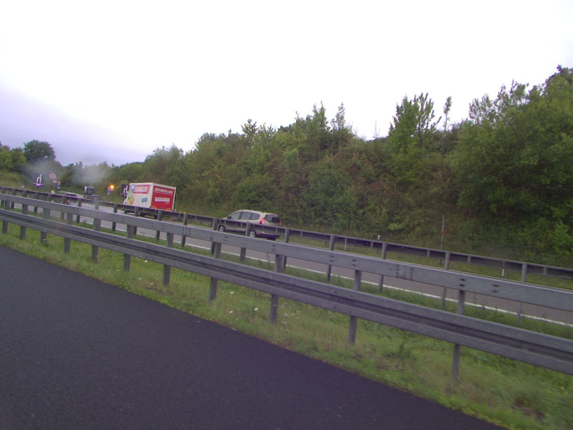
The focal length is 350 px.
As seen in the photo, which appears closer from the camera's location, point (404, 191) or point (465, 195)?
point (465, 195)

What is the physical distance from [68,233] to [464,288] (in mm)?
8519

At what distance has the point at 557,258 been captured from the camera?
19.9m

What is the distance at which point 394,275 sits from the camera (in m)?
4.34

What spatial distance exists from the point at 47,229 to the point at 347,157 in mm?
28439

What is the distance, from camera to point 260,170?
40090 mm

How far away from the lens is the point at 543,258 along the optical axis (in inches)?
796

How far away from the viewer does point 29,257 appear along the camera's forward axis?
810 cm

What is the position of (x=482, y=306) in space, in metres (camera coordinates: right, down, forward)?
(4.38, 1.97, 7.63)

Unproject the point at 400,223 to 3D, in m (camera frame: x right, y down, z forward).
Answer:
(8.99, 0.63, 27.44)

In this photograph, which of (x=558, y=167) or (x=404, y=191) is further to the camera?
(x=404, y=191)

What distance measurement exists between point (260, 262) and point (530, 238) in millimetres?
19968

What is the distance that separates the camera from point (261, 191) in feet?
123

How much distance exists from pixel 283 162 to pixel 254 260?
31618 millimetres

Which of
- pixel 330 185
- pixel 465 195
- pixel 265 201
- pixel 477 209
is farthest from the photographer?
pixel 265 201

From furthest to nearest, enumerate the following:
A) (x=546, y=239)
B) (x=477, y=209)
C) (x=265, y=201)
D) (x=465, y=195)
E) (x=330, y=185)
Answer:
(x=265, y=201)
(x=330, y=185)
(x=465, y=195)
(x=477, y=209)
(x=546, y=239)

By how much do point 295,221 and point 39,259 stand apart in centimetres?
2549

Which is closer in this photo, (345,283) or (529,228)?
(345,283)

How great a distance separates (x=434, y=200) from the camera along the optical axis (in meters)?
27.5

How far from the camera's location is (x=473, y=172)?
23.3 meters

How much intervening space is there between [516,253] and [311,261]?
21418mm

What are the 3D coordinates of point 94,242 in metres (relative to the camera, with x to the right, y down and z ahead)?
(-4.13, 0.57, 7.84)

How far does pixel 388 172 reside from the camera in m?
33.6
